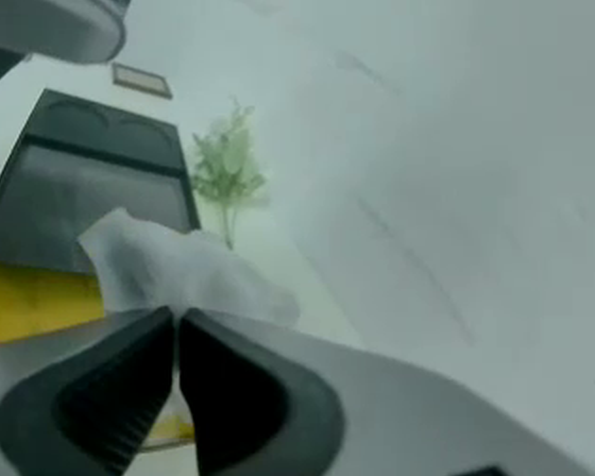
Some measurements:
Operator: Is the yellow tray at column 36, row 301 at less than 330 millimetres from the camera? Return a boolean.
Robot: True
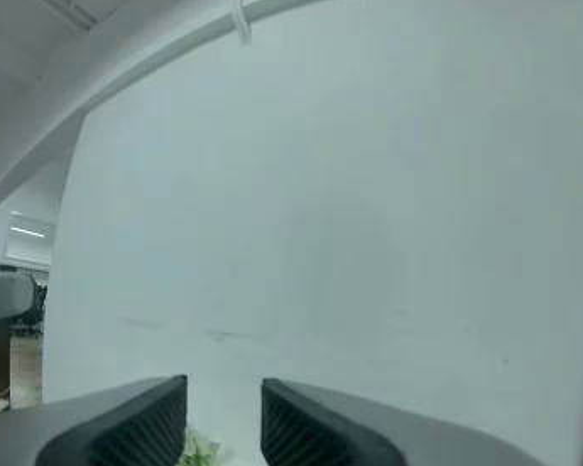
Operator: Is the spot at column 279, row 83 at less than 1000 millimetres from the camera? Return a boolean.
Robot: True
